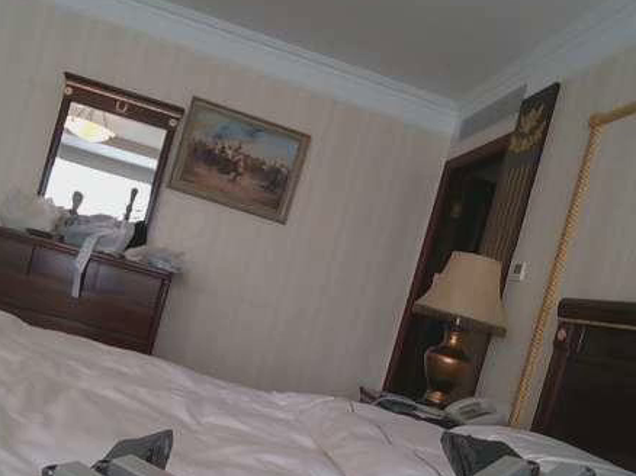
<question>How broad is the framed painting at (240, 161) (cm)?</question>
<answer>79.7 centimeters.</answer>
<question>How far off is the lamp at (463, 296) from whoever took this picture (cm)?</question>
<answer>252.8 centimeters.</answer>
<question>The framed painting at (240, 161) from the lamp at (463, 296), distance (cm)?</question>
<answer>187.8 centimeters.</answer>
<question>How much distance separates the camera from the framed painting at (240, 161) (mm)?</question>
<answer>3758 millimeters.</answer>
